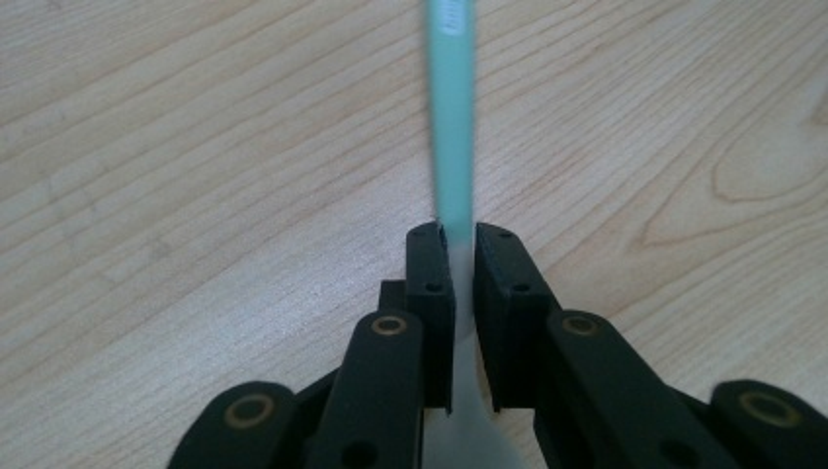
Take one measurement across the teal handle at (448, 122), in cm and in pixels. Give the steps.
Actual span ≈ 1.2 cm
Opposite edges: (432, 122), (473, 122)
Span in the image = 473 - 432 = 41 px
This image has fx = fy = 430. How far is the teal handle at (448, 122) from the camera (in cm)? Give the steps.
Depth = focal length · actual span / span in the image = 430 · 1.2 / 41 = 12.6 cm
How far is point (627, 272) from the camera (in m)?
0.117
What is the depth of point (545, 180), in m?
0.124
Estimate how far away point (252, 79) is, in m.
0.132
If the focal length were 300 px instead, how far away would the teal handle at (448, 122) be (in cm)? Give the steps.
Depth = focal length · actual span / span in the image = 300 · 1.2 / 41 = 8.8 cm
